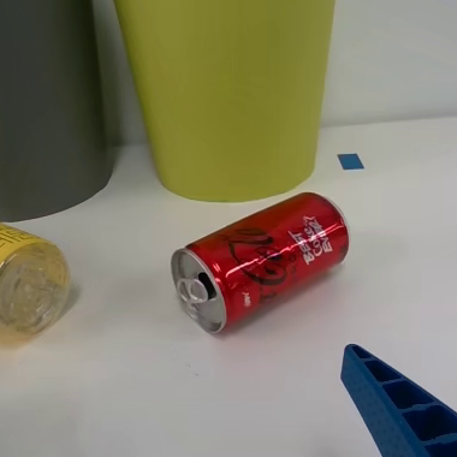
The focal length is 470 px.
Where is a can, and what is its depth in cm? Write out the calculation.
Pixel: (261, 257)
Edges: (181, 301), (343, 220)
Apparent size = sqrt((343 - 181)**2 + (301 - 220)**2) = 181 px
Real size ~ 11.2 cm
Distance = focal length * real size / apparent size = 470 * 11.2 / 181 = 29.1 cm
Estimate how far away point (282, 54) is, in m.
0.354
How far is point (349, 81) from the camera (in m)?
0.524
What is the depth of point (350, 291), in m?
0.298
